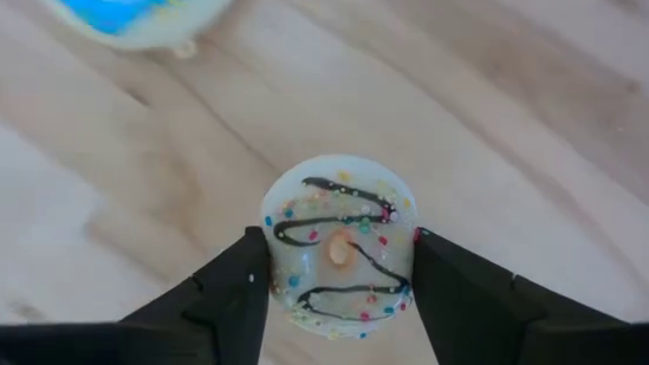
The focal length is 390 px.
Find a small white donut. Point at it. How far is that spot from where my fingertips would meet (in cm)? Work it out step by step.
Where the fingertips would meet: at (339, 242), depth ≈ 10.9 cm
Small white donut: at (339, 208), depth ≈ 9.6 cm
Ahead = object depth − fingertip depth = 9.6 − 10.9 = -1.3 cm
Right of the fingertips ≈ -0.1 cm
Down from the fingertips ≈ -1.1 cm
Distance = √(ahead² + right² + down²) = √((-1.3)² + (-0.1)² + (-1.1)²) = 1.7 cm
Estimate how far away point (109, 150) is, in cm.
16.2
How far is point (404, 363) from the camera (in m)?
0.169
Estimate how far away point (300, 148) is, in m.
0.155
